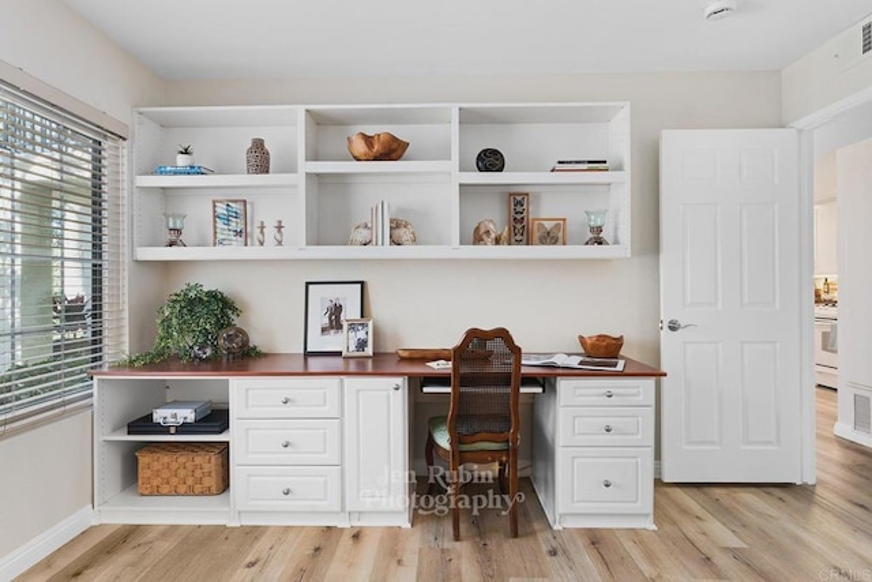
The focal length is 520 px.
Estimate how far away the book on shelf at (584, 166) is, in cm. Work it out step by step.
Endpoints: (553, 165), (609, 165)
Real span ~ 32.0 cm
Span in the image = 609 - 553 = 56 px
Distance from the camera = focal length * real span / span in the image = 520 * 32.0 / 56 = 297.1 cm
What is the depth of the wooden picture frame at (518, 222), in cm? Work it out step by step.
Endpoints: (519, 192), (518, 245)
Real span ~ 32.0 cm
Span in the image = sqrt((519 - 518)**2 + (245 - 192)**2) = 53 px
Distance from the camera = focal length * real span / span in the image = 520 * 32.0 / 53 = 314.0 cm
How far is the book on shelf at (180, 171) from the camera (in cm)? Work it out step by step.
Endpoints: (153, 171), (213, 170)
Real span ~ 34.3 cm
Span in the image = sqrt((213 - 153)**2 + (171 - 170)**2) = 60 px
Distance from the camera = focal length * real span / span in the image = 520 * 34.3 / 60 = 297.3 cm
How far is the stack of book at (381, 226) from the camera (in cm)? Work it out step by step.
Endpoints: (380, 200), (380, 246)
Real span ~ 25.9 cm
Span in the image = 246 - 200 = 46 px
Distance from the camera = focal length * real span / span in the image = 520 * 25.9 / 46 = 292.8 cm
